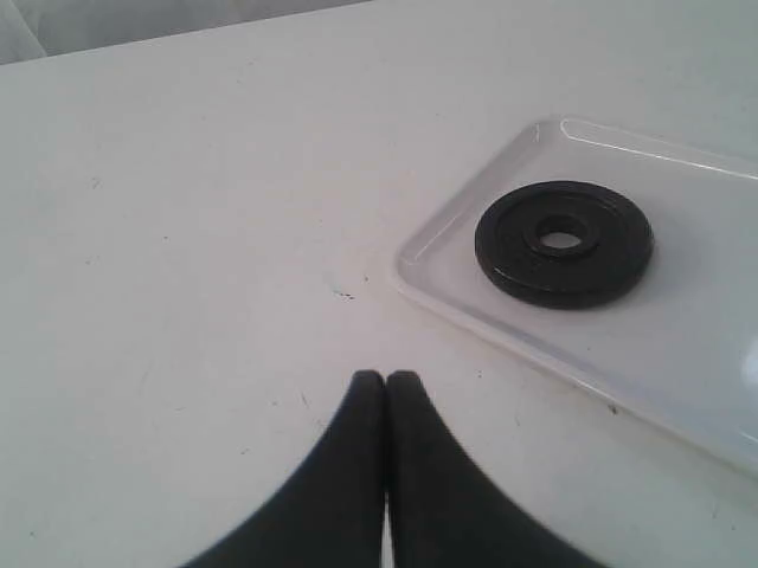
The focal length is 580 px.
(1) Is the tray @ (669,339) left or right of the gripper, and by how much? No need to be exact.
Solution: 5 in to the right.
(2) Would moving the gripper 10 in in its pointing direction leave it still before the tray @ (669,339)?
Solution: No
